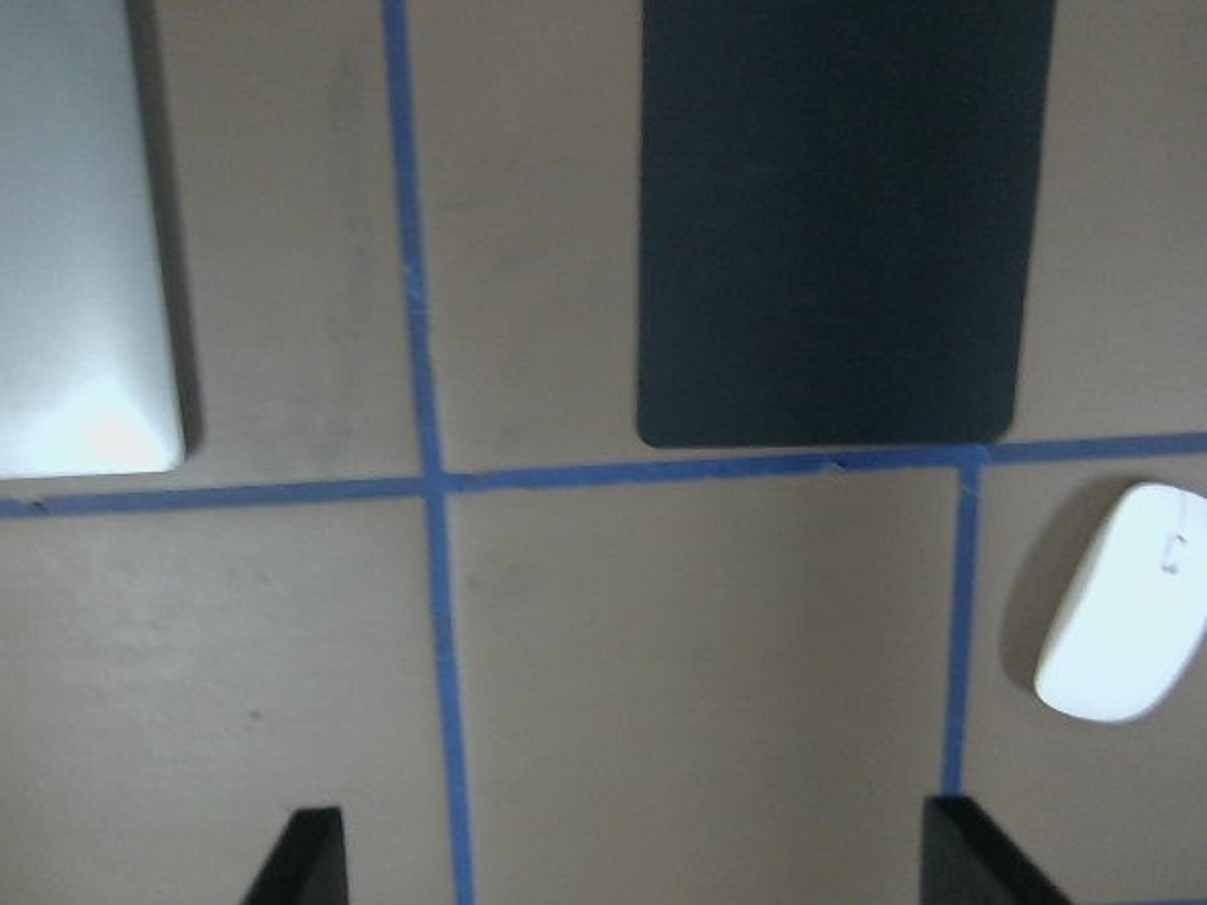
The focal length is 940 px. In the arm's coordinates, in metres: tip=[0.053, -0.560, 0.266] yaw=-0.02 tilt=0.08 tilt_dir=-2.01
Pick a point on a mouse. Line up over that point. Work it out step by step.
Mouse: pixel (1122, 640)
Spot straight below the gripper: (606, 510)
Error right in the picture ≈ 0.229 m
Error up in the picture ≈ -0.060 m
Picture right, in the arm's axes = (cos(yaw), sin(yaw)) = (cos(-0.02), sin(-0.02)) = (1.000, -0.020)
Picture up, in the arm's axes = (-sin(yaw), cos(yaw)) = (0.020, 1.000)
Move = error right × picture right + error up × picture up = 0.229 × (1.000, -0.020) + (-0.060) × (0.020, 1.000) = (0.228, -0.065) m
Target = tip + move = (0.053, -0.560) + (0.228, -0.065) = (0.281, -0.625) m
Length of the move = √(0.228² + (-0.065)²) = 0.237 m
Lined up before moving (within 0.02 m)? 0.237 ≥ 0.02, so no
